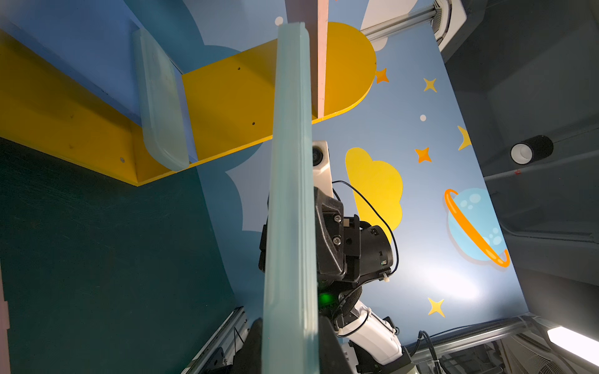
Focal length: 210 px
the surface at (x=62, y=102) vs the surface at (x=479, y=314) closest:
The surface at (x=62, y=102).
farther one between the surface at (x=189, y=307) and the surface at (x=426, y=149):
The surface at (x=426, y=149).
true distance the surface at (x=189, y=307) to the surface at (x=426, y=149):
0.860 metres.
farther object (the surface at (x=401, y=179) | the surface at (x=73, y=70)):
The surface at (x=401, y=179).
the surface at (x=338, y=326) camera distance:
0.294 metres.
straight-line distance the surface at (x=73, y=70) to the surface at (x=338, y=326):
0.408 metres.
